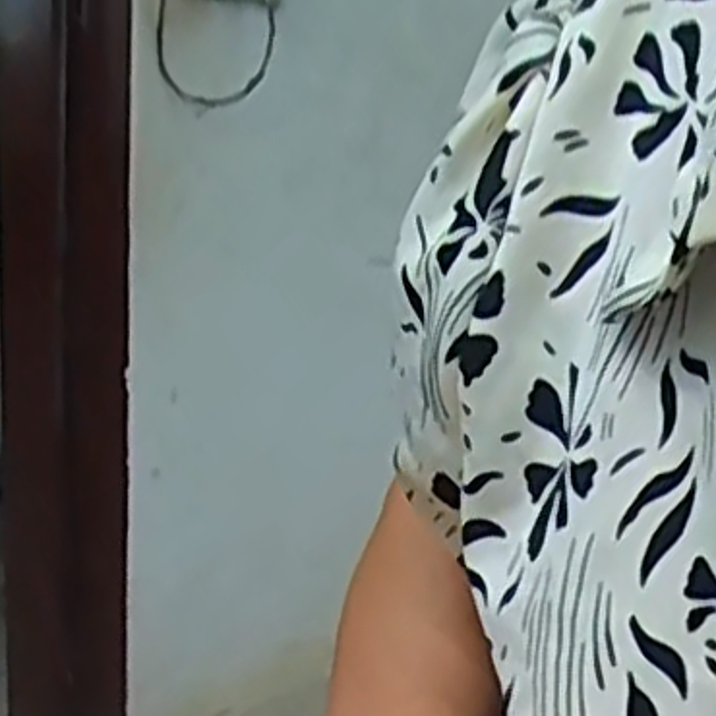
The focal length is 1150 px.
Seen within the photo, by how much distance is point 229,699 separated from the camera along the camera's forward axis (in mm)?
1800

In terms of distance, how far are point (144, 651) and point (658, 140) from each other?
5.075 ft

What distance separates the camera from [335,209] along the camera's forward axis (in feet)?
5.180

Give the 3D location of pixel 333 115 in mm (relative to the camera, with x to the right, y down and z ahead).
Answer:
(-31, -310, 1483)

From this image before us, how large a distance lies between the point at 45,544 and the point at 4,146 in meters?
0.636

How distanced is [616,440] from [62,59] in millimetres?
948

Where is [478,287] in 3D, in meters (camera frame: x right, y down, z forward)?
(0.028, -0.017, 0.270)

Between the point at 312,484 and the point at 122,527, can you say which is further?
the point at 312,484

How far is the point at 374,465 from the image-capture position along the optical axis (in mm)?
1984

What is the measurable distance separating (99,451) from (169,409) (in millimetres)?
123

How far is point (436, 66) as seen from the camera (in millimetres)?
1605

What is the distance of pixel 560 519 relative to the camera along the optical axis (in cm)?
24.5

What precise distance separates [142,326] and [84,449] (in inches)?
7.35

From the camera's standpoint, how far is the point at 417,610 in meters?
0.351

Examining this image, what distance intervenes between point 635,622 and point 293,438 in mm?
1588

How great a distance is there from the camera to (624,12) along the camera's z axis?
260 millimetres

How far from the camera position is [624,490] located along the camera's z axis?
0.230m

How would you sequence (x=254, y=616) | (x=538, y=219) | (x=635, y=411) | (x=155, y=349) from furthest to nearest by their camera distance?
1. (x=254, y=616)
2. (x=155, y=349)
3. (x=538, y=219)
4. (x=635, y=411)

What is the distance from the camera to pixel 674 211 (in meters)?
0.226

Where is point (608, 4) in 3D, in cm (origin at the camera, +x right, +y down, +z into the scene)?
(5.7, -8.0, 26.3)

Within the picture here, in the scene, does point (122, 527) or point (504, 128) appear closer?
point (504, 128)

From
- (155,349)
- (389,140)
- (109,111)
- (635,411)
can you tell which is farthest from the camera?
(389,140)

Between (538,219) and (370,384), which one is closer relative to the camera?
(538,219)
